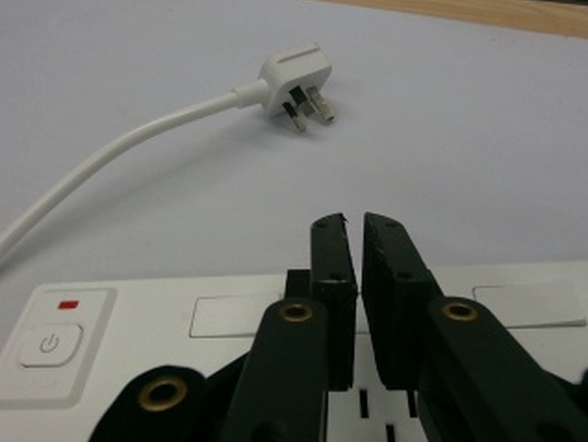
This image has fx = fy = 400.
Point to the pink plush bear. Not in the image
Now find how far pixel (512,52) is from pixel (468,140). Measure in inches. 3.6
